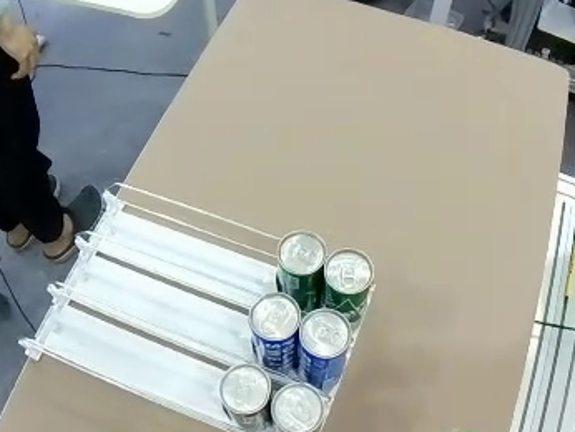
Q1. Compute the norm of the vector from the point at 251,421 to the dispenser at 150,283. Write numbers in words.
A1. twenty-five centimetres

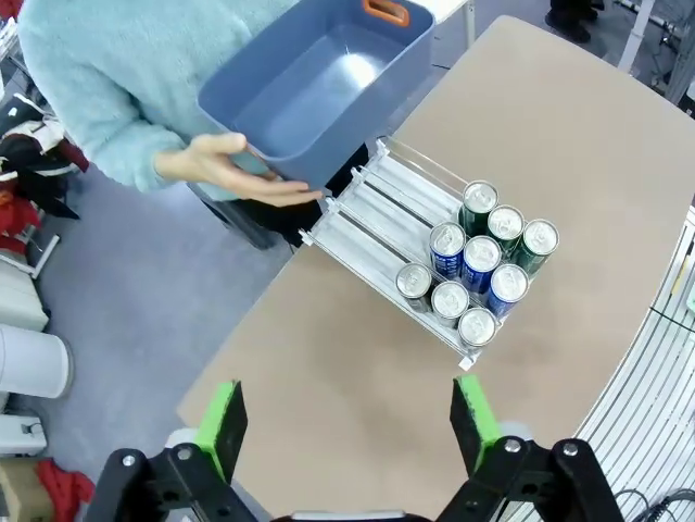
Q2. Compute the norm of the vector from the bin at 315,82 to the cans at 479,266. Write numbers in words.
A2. thirty-five centimetres

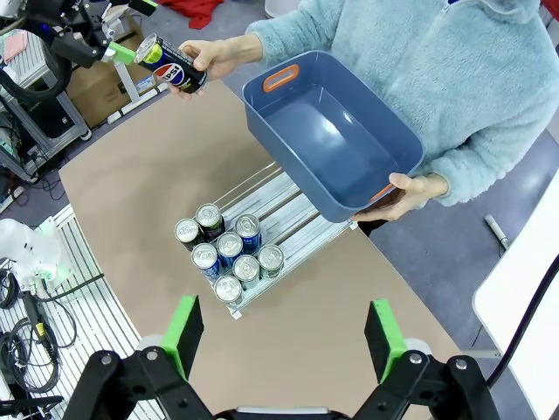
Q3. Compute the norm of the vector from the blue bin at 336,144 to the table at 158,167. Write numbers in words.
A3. fifty-one centimetres

